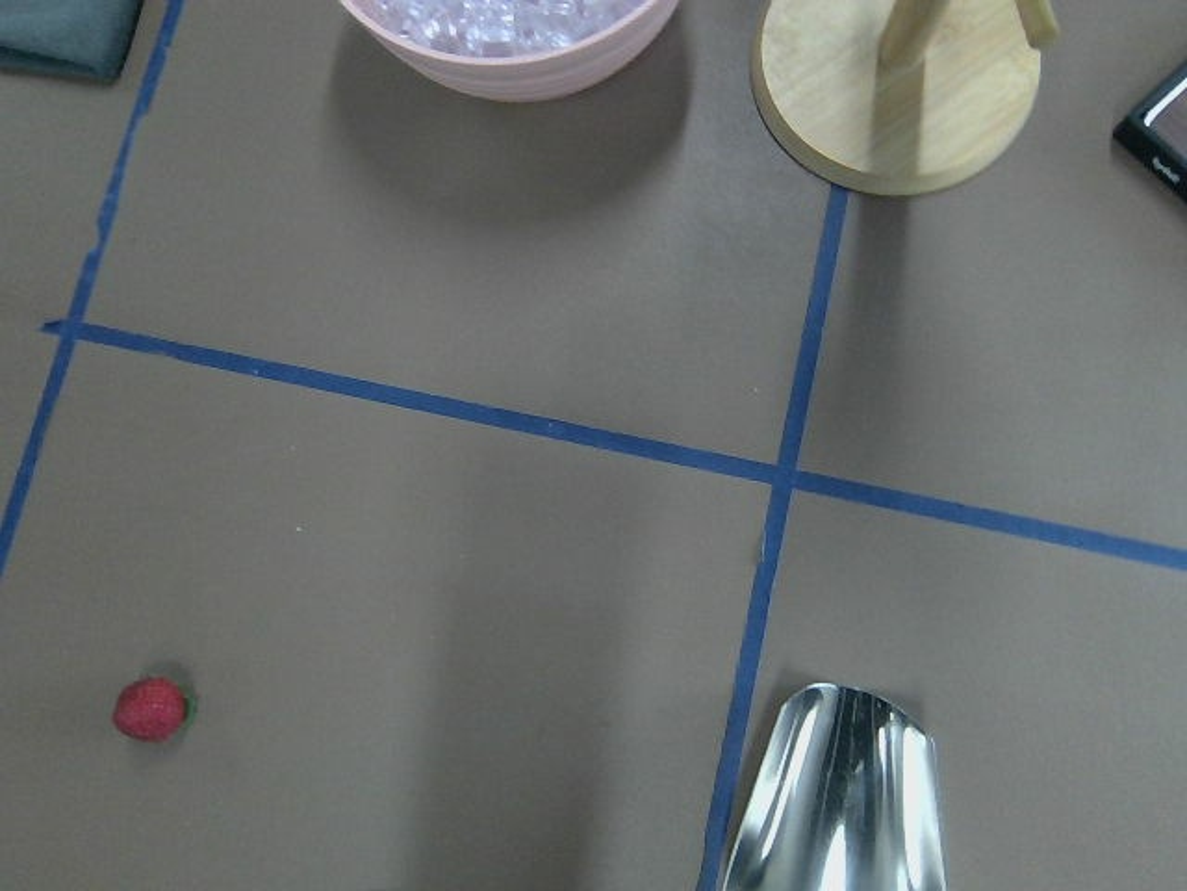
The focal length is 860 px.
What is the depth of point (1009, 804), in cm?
40.4
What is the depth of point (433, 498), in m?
0.450
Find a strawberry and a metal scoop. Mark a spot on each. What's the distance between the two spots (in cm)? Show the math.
Strawberry: pixel (151, 708), depth: about 41.9 cm
Metal scoop: pixel (835, 789), depth: about 39.3 cm
Difference in the image plane: about 32.9 cm
Depth difference = 41.9 - 39.3 = 2.6 cm
Distance = sqrt(difference in the image plane^2 + depth difference^2) = sqrt(32.9^2 + 2.6^2) = 33.0 cm
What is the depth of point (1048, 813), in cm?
40.2
